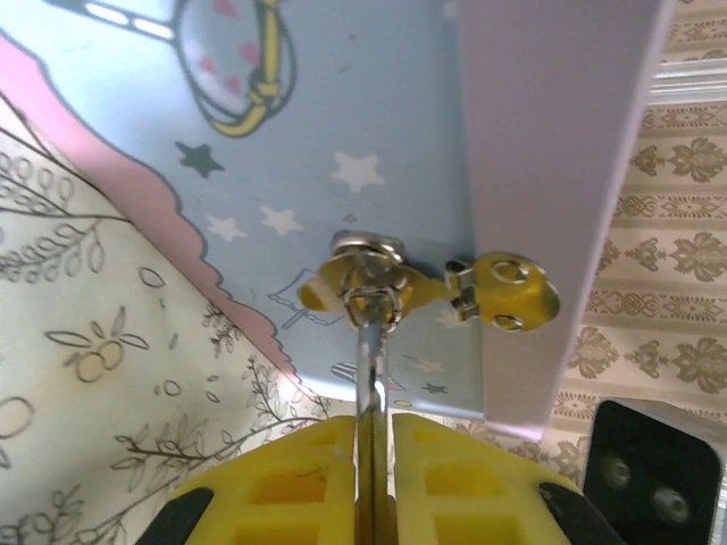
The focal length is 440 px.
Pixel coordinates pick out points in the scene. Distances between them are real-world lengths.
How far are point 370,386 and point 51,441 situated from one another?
0.050 m

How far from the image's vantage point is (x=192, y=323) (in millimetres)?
95

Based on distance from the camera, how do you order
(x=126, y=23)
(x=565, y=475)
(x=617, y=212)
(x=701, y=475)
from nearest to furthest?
1. (x=126, y=23)
2. (x=701, y=475)
3. (x=565, y=475)
4. (x=617, y=212)

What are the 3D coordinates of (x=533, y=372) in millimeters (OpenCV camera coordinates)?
(38, 23, 100)

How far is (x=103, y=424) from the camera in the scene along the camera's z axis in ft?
0.248

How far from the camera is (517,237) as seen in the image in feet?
0.208

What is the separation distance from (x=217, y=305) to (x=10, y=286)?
0.044m

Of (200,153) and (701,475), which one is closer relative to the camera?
(200,153)

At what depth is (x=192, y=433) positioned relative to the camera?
0.097 metres

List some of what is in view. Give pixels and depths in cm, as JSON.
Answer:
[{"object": "thin silvery shackle", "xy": [369, 363], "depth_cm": 7.7}]

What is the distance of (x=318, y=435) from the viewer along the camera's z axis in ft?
0.264

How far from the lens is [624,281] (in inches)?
23.51

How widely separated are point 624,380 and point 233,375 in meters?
0.592

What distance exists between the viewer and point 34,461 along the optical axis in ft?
0.213

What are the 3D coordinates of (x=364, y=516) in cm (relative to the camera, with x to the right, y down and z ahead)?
(-0.1, 4.1, 7.4)

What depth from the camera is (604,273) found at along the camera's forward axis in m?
0.607

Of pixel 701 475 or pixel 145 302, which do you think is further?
pixel 701 475

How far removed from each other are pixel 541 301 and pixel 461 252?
17mm
